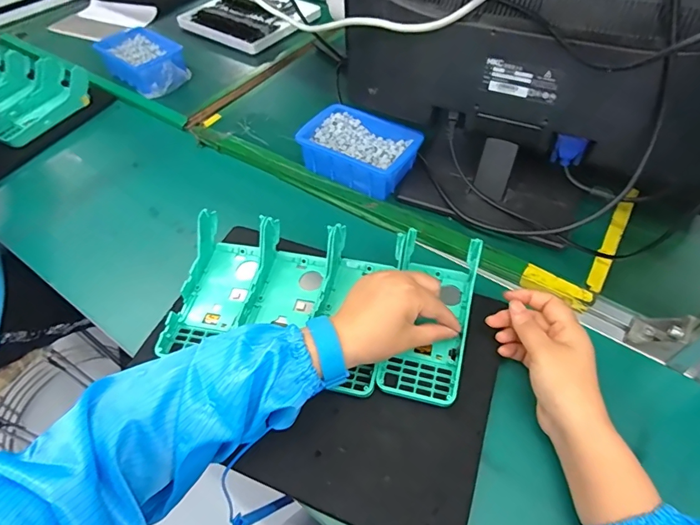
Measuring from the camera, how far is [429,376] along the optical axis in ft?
1.344

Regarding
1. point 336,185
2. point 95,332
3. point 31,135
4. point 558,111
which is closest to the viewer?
point 558,111

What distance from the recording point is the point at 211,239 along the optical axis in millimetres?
510

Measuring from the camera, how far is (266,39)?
0.824 m

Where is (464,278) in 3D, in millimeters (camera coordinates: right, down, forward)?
(126, 17, 470)

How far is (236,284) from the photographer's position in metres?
0.491

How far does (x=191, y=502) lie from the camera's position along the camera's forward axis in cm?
101.3

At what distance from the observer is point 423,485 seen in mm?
348

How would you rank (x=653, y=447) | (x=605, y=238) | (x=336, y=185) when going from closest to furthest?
(x=653, y=447)
(x=605, y=238)
(x=336, y=185)

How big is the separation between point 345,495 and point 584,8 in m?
0.484

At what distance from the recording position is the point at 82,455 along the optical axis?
0.976ft

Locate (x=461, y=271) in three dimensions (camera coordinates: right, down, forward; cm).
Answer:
(12.3, 0.9, 47.3)

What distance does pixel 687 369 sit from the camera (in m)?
0.400

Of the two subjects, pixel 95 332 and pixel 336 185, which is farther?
pixel 95 332

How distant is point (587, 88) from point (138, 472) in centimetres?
52.4

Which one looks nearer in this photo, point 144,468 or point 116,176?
point 144,468

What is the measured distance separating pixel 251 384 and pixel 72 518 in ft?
0.442

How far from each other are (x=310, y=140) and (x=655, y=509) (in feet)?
1.639

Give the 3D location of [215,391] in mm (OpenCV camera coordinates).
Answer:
(-105, 101, 338)

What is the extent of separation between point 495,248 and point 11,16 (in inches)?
45.64

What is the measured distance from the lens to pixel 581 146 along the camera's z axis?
459mm

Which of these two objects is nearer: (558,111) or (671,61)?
(671,61)

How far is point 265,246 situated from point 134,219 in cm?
43.0
